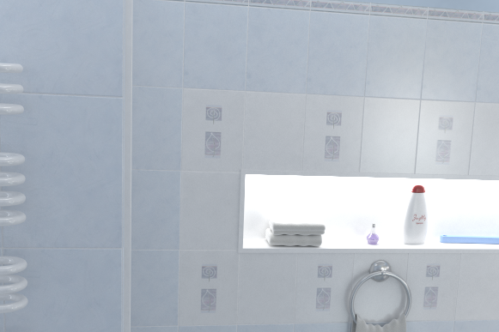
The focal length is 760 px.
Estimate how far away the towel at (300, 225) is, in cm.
336.8
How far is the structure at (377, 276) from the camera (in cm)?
339.6
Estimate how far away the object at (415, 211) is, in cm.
349.5
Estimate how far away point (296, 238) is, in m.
3.344
